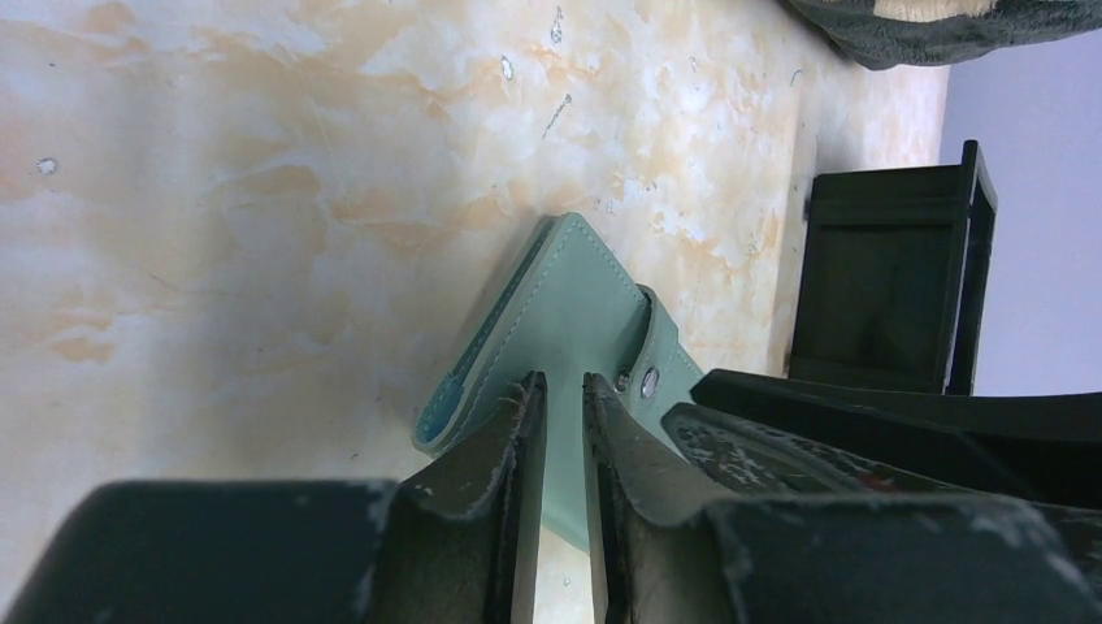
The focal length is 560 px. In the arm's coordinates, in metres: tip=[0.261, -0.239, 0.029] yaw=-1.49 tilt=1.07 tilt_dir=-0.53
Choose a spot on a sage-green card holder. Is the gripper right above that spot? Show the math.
Sage-green card holder: pixel (576, 321)
Going straight down, the gripper lands at: (507, 375)
Error right in the picture: about 0.017 m
Error up in the picture: about 0.016 m
Picture right, in the arm's axes = (cos(yaw), sin(yaw)) = (cos(-1.49), sin(-1.49)) = (0.081, -0.997)
Picture up, in the arm's axes = (-sin(yaw), cos(yaw)) = (0.997, 0.081)
Move = error right * picture right + error up * picture up = 0.017 * (0.081, -0.997) + 0.016 * (0.997, 0.081) = (0.017, -0.016) m
Goal = tip + move = (0.261, -0.239) + (0.017, -0.016) = (0.278, -0.255) m
Distance to move = sqrt(0.017^2 + (-0.016)^2) = 0.023 m
Lined up (within 0.02 m)? 0.023 >= 0.02, so no
